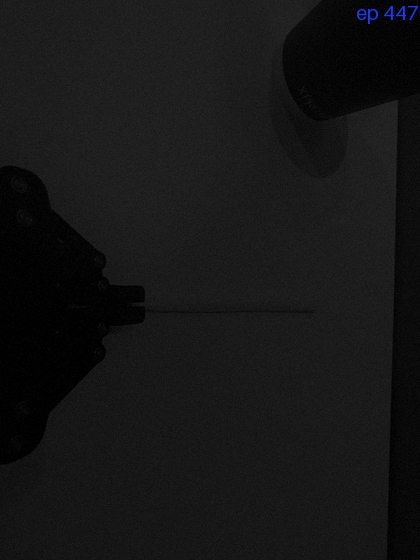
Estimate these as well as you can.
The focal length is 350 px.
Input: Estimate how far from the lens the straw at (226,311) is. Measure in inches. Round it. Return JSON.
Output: {"estimate_in": 9}
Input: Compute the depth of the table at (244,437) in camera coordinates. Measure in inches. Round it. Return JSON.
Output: {"estimate_in": 9}
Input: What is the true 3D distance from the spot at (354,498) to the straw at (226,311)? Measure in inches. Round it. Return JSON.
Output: {"estimate_in": 9}
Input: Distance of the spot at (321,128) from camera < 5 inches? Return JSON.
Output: {"estimate": false}
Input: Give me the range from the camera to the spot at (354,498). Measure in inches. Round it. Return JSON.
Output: {"estimate_in": 12}
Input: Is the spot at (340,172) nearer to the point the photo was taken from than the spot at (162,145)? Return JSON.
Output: {"estimate": false}
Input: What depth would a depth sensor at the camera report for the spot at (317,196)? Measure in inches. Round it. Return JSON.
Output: {"estimate_in": 11}
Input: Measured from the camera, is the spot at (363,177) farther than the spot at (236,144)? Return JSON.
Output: {"estimate": true}
